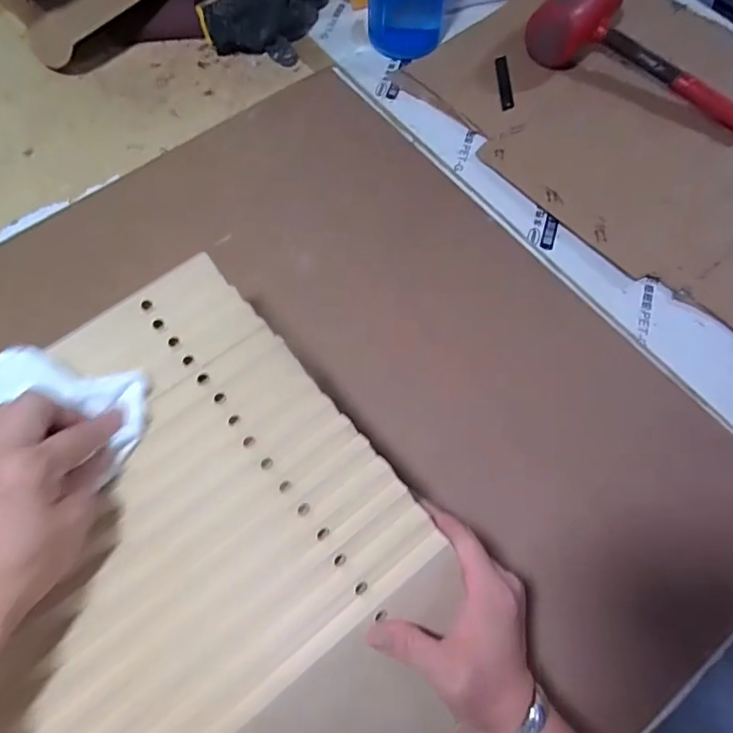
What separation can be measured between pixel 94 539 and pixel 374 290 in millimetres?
362

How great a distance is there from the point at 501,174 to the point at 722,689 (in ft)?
4.753

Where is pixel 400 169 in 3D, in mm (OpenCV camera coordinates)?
(42, -242, 622)

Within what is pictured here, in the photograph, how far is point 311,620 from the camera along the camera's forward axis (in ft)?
1.022

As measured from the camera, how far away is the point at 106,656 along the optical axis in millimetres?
305

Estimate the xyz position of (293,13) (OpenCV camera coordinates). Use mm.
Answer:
(-102, -494, 712)

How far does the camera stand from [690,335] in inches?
21.44

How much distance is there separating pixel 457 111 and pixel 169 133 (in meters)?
0.377

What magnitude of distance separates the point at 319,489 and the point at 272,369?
0.094m

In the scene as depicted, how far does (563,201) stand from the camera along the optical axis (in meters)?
0.617

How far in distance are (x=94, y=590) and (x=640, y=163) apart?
745 millimetres

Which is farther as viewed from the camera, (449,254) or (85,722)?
(449,254)

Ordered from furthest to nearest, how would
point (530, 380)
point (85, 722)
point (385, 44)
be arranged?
point (385, 44) → point (530, 380) → point (85, 722)

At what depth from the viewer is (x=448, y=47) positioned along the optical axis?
73.6 centimetres

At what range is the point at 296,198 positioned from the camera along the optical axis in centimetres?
60.4

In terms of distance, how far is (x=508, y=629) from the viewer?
0.313 meters

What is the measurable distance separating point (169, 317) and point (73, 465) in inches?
5.43

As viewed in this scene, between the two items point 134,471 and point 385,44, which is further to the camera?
point 385,44

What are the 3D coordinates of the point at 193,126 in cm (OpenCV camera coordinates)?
(-22.4, -31.1, 65.8)

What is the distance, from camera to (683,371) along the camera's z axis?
20.98 inches

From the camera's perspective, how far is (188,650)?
30.8 cm

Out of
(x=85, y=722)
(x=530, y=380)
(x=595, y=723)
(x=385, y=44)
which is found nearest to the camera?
(x=85, y=722)
